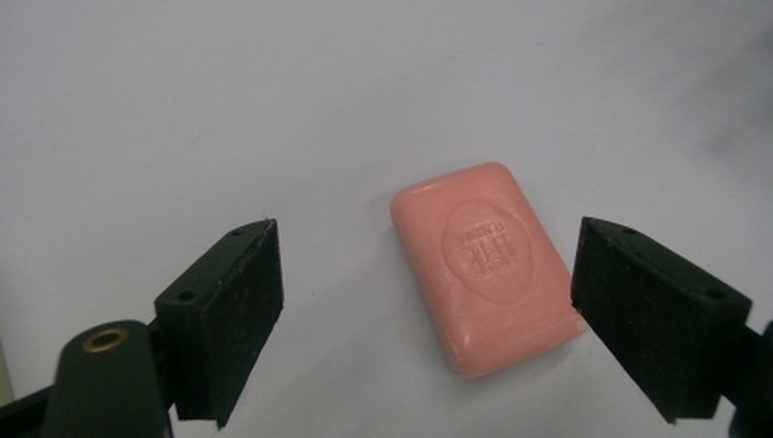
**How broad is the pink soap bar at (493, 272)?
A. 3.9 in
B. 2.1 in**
B

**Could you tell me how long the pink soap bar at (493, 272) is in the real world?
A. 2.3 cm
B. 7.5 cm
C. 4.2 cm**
B

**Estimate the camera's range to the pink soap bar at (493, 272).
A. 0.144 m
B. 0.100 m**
A

